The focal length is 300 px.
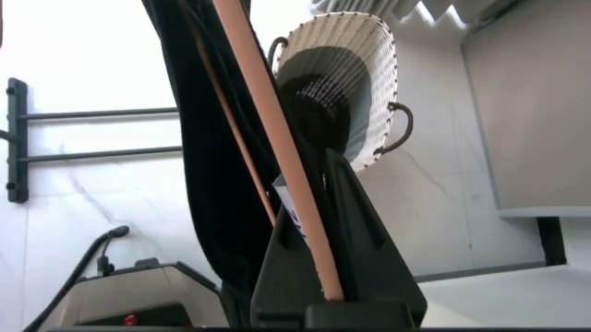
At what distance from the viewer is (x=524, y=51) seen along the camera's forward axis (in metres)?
1.14

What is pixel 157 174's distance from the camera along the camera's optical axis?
1047 mm

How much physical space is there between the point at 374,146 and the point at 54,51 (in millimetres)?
1101

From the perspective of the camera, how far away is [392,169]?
1.25 m

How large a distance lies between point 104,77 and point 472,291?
144.0cm

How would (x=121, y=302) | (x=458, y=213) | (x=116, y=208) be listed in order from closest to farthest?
(x=121, y=302) → (x=116, y=208) → (x=458, y=213)

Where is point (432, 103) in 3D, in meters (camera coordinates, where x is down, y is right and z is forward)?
(-0.276, 0.606, 1.313)

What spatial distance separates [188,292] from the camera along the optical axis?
0.80 meters

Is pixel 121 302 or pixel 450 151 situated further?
pixel 450 151

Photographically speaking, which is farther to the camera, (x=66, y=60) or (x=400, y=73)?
(x=400, y=73)

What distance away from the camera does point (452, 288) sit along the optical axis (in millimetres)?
1003

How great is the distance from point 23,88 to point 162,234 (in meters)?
0.66

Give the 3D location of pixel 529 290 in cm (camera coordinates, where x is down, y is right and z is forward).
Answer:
(40.9, 77.2, 97.7)

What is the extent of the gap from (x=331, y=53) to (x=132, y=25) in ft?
2.37

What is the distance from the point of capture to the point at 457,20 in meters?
1.38

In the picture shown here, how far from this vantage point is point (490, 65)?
4.133 feet

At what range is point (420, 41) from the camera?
52.51 inches

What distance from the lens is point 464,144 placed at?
1.32 m

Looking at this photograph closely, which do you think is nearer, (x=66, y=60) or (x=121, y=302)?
(x=121, y=302)

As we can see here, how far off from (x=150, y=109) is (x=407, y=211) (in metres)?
1.06

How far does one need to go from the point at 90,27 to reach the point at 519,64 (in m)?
1.59

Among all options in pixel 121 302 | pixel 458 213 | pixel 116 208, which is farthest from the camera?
pixel 458 213

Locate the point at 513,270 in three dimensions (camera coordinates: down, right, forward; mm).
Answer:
(444, 936, 1270)
